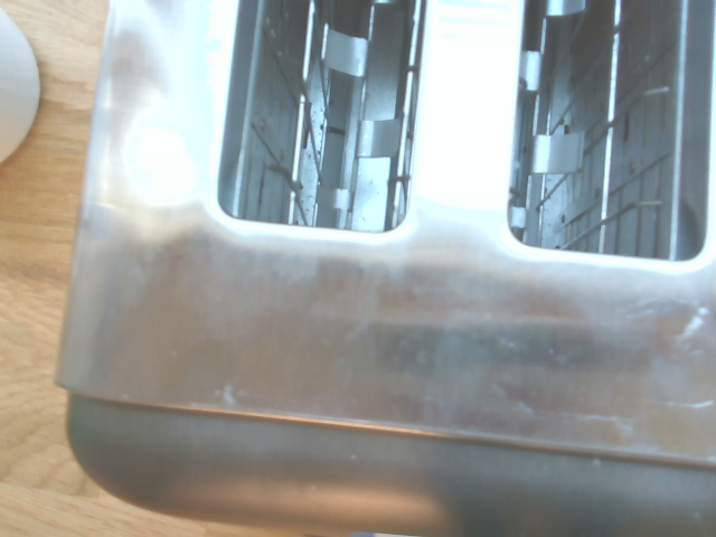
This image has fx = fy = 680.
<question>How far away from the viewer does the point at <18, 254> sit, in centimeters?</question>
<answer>That's 37.4 cm.</answer>
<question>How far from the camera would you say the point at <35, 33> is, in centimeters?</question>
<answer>37.8 cm from the camera.</answer>
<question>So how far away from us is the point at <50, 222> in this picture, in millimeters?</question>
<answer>374 mm.</answer>
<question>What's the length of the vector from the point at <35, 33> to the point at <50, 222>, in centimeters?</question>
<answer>Best guess: 10.6 cm.</answer>
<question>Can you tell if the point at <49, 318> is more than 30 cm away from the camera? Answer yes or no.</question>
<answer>yes</answer>
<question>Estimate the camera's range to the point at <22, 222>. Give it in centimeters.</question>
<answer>37.5 cm.</answer>
